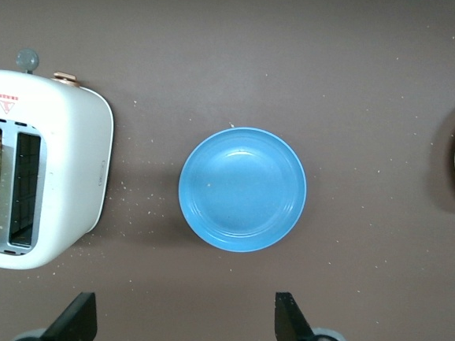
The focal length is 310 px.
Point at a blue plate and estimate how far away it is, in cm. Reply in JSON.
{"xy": [242, 183], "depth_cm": 49.3}
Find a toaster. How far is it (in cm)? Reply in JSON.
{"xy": [53, 123], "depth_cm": 31.8}
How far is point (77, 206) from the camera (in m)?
0.378
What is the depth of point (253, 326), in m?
0.547
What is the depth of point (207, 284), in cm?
53.1
